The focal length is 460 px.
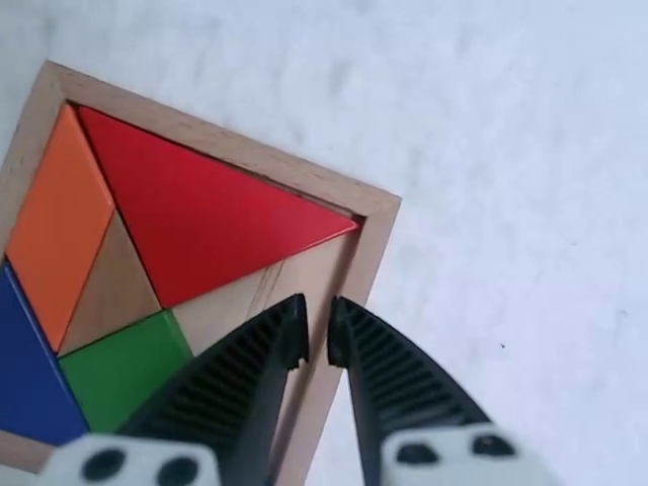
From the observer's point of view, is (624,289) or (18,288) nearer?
(18,288)

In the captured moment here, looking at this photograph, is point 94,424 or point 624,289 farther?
point 624,289

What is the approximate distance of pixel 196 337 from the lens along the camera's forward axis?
0.158 m

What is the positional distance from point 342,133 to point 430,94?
0.036m

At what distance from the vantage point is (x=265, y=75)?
16.1 cm

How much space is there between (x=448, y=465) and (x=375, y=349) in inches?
1.45

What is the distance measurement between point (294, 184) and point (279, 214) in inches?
0.44

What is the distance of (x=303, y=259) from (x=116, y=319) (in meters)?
0.065

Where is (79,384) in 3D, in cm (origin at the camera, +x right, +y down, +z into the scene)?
(-8.3, 4.6, 15.0)

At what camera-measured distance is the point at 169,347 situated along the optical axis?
0.154 meters

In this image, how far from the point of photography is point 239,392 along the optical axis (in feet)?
0.306

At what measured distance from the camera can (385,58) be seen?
0.167m

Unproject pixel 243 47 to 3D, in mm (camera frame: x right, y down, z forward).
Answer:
(-31, -69, 160)

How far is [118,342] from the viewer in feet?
0.498

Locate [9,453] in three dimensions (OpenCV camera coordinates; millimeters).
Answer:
(-105, 69, 148)

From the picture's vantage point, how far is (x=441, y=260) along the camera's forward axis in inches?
6.65

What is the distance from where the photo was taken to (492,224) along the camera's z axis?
172 millimetres

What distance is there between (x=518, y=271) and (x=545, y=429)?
6.1cm

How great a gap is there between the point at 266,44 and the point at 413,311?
0.358 ft

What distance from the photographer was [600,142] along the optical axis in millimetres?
177
